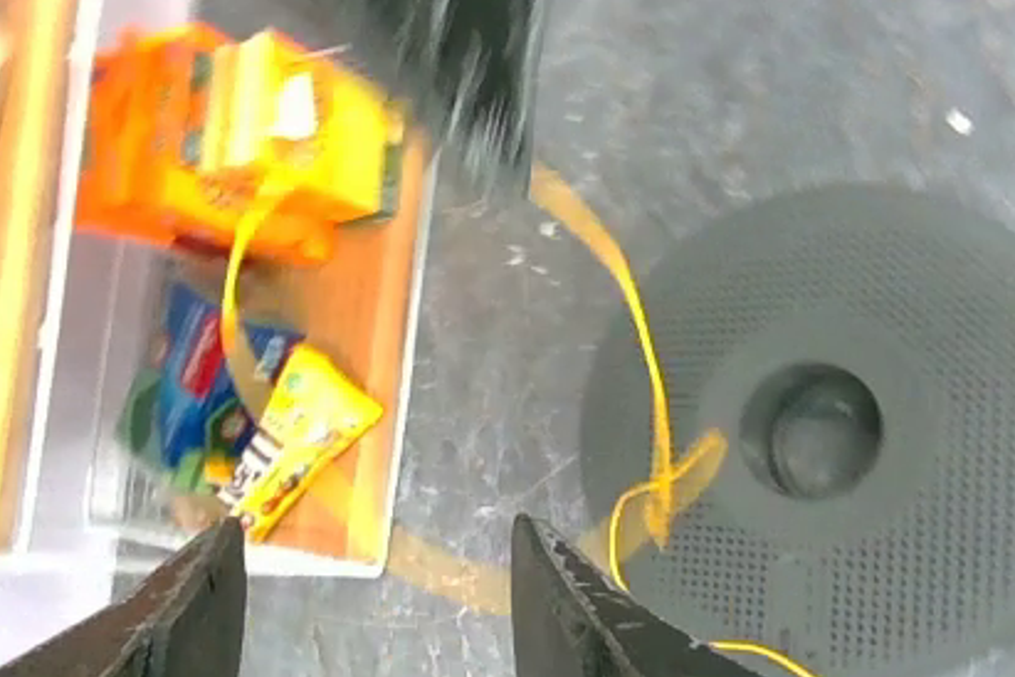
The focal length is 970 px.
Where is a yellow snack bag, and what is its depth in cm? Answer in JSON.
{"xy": [314, 416], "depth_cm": 58.5}
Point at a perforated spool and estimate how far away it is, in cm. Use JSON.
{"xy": [885, 579], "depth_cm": 35.6}
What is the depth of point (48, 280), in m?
0.41
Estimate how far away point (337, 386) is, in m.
0.58
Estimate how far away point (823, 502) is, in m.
0.37
